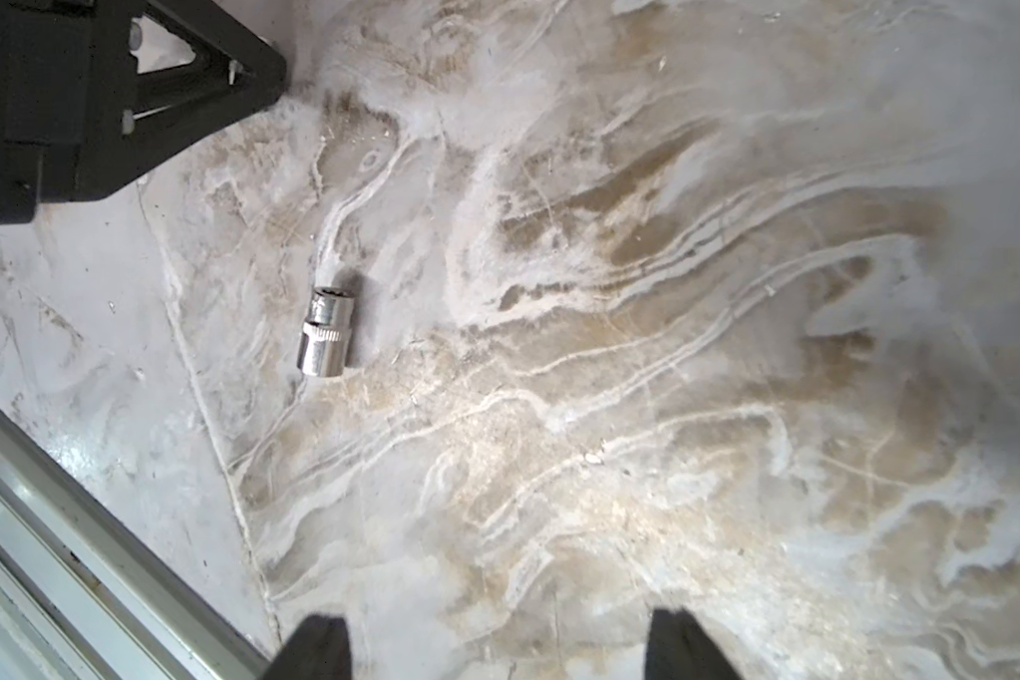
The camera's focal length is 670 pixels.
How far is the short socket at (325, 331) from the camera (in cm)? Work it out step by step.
Physical size ≈ 2.7 cm
Edges: (318, 376), (333, 288)
Apparent size = √((333 − 318)² + (376 − 288)²) = 89 px
Distance from the camera = focal length × physical size ÷ apparent size = 670 × 2.7 ÷ 89 = 20.3 cm
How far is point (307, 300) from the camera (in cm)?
23.8
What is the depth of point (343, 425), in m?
0.233
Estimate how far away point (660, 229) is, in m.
0.181
